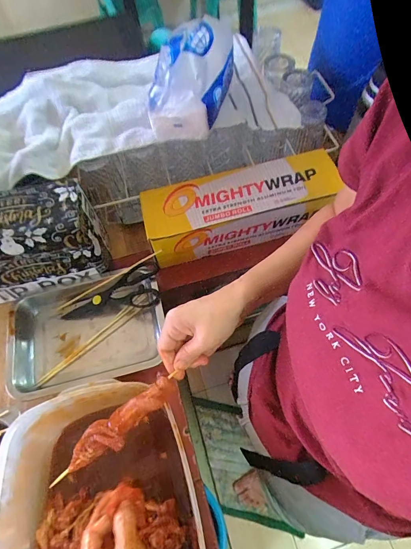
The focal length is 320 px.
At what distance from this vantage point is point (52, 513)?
41.2 cm

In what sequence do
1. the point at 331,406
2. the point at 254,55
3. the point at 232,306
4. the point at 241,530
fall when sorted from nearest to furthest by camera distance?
1. the point at 331,406
2. the point at 232,306
3. the point at 254,55
4. the point at 241,530

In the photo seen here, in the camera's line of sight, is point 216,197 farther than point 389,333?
Yes

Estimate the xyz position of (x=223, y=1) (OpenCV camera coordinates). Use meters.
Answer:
(0.108, -1.602, 1.866)

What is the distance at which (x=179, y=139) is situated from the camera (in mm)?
520

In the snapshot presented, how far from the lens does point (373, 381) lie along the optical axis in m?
0.22

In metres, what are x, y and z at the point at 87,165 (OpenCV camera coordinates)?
(-0.197, -0.182, 0.527)

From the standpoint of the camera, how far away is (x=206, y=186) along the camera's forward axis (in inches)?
22.89

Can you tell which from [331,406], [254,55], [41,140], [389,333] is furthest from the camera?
[254,55]

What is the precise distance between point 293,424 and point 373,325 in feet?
0.58

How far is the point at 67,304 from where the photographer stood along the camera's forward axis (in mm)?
579

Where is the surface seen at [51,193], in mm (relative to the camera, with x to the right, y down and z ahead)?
(-239, -125, 488)

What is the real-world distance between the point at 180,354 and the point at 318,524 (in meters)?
0.35

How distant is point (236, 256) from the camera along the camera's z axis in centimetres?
64.4

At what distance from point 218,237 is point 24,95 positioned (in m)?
0.47

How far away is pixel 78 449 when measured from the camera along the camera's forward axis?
343mm

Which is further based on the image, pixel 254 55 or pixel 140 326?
pixel 254 55

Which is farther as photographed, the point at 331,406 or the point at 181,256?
the point at 181,256

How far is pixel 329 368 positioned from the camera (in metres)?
0.25

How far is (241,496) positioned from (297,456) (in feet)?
2.97

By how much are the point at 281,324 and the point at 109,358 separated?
0.970 ft

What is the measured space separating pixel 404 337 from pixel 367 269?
0.07 metres

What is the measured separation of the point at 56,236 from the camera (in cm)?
46.6
